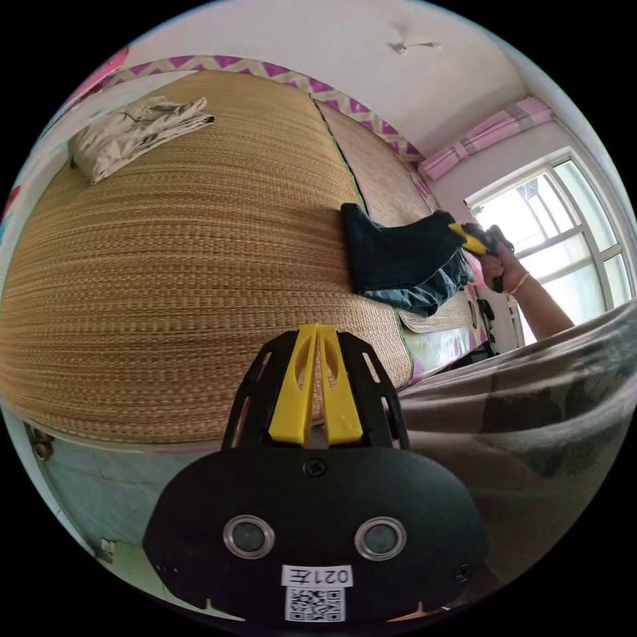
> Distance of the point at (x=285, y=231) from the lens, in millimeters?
about 341 millimeters
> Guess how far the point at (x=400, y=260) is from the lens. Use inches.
about 15.4 inches
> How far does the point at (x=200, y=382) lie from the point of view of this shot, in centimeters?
about 20.7 centimeters
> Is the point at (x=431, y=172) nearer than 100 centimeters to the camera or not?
no
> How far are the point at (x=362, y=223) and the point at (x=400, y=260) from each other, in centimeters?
about 13.4 centimeters
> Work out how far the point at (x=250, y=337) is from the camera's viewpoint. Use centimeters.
about 26.0 centimeters
